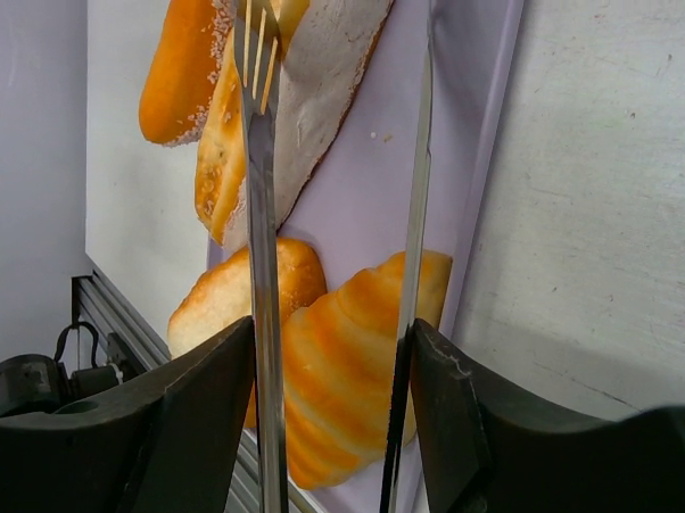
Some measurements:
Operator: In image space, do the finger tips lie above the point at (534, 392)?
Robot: yes
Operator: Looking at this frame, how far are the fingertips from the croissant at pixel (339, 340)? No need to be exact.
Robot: 4 cm
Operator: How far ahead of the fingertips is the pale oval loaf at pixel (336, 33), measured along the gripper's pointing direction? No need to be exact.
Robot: 12 cm
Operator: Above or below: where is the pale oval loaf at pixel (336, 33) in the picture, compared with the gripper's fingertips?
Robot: above
